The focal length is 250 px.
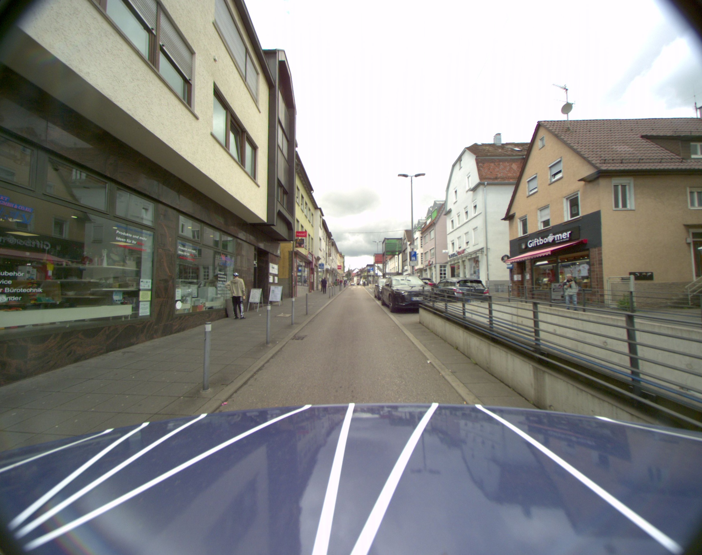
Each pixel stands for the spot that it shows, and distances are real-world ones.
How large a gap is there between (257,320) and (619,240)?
17.4 m

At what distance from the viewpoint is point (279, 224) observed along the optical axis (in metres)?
12.7

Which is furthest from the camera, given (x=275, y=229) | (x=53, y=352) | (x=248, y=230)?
(x=275, y=229)

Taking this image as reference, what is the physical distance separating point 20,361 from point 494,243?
89.2 feet

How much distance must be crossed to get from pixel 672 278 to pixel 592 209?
485cm

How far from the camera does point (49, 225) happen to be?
7.29 m

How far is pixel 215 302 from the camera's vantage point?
909 centimetres

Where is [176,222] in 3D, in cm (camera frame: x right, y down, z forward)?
(-480, -157, 672)

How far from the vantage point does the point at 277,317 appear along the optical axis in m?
10.5

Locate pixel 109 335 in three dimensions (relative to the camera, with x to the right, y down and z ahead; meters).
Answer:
(-4.69, 1.07, 4.75)

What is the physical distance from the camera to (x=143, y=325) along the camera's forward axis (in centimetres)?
554

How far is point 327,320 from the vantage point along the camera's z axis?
9945 millimetres

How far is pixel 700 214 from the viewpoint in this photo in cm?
1213

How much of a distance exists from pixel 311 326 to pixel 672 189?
61.4 ft

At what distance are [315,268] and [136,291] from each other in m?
22.7

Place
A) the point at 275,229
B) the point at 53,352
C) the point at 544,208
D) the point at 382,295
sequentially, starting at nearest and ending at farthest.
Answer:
the point at 53,352
the point at 275,229
the point at 382,295
the point at 544,208

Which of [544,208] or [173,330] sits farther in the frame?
[544,208]

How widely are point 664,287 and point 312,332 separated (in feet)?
55.7

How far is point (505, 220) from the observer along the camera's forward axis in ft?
64.5

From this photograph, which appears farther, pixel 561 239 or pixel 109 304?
pixel 561 239

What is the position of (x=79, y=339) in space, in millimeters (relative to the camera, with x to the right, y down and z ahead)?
(-4737, 1027, 4273)

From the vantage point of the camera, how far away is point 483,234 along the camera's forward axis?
23.5 m

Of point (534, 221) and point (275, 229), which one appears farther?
point (534, 221)
